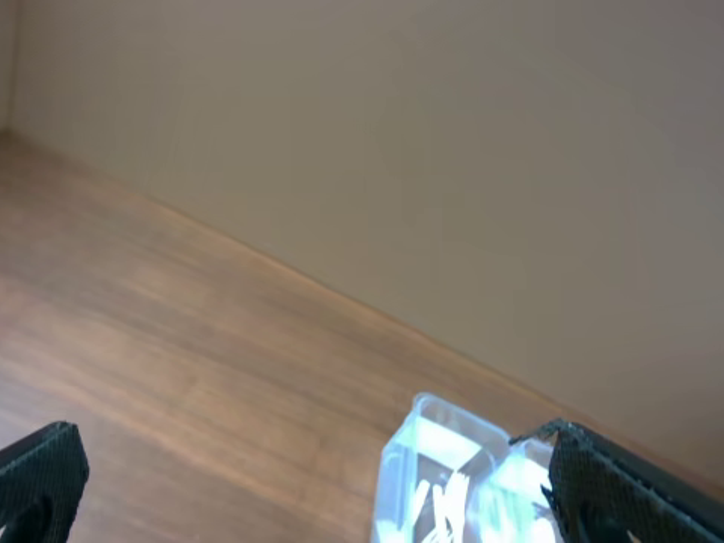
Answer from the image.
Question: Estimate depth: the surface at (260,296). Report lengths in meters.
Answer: 0.723m

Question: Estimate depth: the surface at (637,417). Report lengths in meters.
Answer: 0.870m

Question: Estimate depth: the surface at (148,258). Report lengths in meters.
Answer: 0.673m

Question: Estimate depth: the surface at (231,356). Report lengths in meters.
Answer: 0.610m

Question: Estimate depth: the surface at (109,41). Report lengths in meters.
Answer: 0.641m

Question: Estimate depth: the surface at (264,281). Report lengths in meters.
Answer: 0.755m

